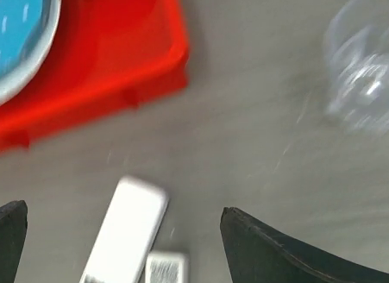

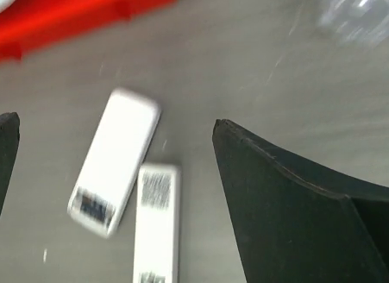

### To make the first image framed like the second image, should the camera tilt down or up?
Down

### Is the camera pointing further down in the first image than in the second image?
No

